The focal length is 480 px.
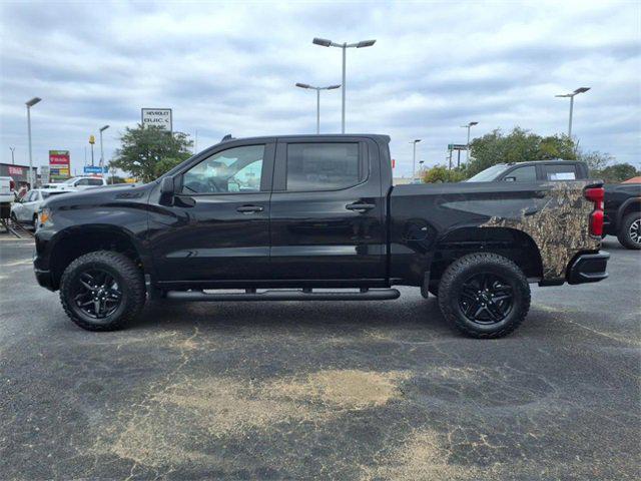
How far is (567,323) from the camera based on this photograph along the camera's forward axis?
16.8 ft

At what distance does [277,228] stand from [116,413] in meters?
2.11

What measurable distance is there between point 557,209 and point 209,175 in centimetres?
329

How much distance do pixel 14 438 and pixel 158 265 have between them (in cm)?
208

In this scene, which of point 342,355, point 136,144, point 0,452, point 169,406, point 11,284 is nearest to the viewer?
point 0,452

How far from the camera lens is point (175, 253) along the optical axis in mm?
4613

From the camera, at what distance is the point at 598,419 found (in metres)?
3.01

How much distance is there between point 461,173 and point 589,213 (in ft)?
129

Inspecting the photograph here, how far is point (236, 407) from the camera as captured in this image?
315cm

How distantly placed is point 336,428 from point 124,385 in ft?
5.32

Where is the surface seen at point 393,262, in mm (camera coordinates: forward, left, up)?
(4574, -690, -205)

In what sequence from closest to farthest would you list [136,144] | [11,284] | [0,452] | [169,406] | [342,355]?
1. [0,452]
2. [169,406]
3. [342,355]
4. [11,284]
5. [136,144]

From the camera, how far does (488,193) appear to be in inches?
175

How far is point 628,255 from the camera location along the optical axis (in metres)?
9.91

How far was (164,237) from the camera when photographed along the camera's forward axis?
4602 mm

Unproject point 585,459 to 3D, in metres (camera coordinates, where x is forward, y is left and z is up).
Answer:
(2.58, -1.42, -1.17)

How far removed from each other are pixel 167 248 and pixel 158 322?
0.99 metres

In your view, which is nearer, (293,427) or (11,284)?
(293,427)

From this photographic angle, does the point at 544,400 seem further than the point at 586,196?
No

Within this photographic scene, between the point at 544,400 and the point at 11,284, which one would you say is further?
the point at 11,284

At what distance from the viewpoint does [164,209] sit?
15.1 feet

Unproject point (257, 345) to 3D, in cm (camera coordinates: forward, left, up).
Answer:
(434, 56, -94)

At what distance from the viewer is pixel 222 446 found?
2.71 m
